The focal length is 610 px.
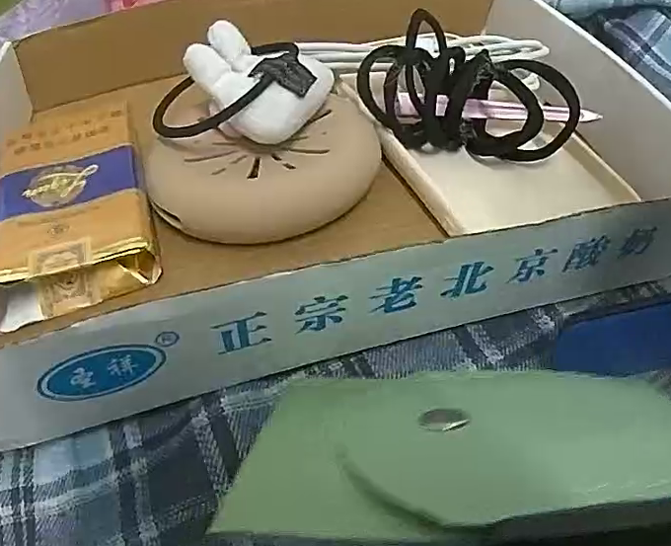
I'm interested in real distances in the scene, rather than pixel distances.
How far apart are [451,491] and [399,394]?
39mm

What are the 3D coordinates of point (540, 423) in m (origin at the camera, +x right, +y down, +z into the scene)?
(0.038, 0.028, 0.106)

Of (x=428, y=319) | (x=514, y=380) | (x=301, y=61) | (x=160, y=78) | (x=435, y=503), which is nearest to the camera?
(x=435, y=503)

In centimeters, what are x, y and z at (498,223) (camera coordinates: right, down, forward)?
(5.3, -1.7, 19.4)

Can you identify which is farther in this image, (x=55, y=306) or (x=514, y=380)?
(x=55, y=306)

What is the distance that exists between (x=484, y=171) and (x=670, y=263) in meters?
0.074

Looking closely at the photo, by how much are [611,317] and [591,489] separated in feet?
0.210

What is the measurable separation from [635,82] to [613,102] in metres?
0.014

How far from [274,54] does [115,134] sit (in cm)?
6.1

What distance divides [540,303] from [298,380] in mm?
73

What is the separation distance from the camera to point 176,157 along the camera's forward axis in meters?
0.195

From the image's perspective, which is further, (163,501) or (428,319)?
(428,319)

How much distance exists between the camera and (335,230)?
0.193 metres

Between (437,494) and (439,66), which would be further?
(439,66)

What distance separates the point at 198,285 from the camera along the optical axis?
0.178m

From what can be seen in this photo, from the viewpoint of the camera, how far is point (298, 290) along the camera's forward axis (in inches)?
5.16

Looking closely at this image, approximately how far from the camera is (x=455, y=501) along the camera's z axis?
89 mm

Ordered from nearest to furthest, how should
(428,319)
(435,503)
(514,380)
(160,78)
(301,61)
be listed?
(435,503) → (514,380) → (428,319) → (301,61) → (160,78)

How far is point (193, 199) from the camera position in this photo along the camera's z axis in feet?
0.600

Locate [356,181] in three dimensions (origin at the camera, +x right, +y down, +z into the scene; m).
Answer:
(0.006, -0.029, 0.193)

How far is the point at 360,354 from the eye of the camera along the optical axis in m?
0.161

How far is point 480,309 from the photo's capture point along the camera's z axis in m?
0.159

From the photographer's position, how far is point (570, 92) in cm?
20.0
